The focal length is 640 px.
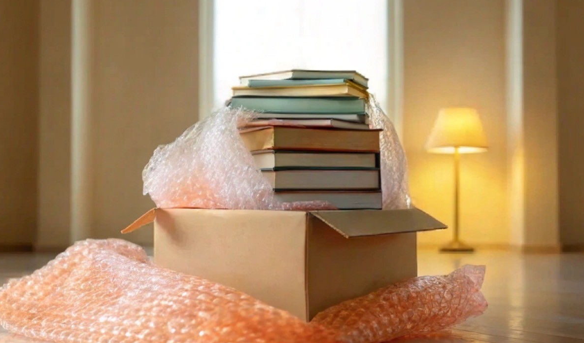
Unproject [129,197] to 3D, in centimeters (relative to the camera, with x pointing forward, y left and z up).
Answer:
(401, 102, -17)

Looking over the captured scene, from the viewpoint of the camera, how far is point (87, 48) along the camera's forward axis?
13.0 ft

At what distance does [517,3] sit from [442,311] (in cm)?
329

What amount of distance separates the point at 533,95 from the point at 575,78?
42cm

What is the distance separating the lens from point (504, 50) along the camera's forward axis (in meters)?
4.09

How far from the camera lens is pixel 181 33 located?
4065mm

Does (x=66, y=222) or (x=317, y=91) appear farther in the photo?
(x=66, y=222)

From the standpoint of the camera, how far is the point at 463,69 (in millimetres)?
4092

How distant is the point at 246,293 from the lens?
1.01 metres

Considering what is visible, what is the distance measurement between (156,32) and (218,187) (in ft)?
10.3

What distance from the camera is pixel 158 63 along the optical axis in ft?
13.3

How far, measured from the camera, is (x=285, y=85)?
1.19 meters

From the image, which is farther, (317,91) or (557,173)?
(557,173)

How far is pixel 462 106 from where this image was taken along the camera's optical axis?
4.09 m

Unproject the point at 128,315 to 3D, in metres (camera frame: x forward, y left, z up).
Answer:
(0.97, 0.25, -0.22)

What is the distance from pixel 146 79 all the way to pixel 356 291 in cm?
327

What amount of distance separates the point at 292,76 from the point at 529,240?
3.05m

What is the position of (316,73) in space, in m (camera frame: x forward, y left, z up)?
(1.20, -0.05, 0.18)

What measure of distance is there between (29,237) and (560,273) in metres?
3.03

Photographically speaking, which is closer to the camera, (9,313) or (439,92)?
(9,313)

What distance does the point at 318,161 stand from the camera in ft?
3.63
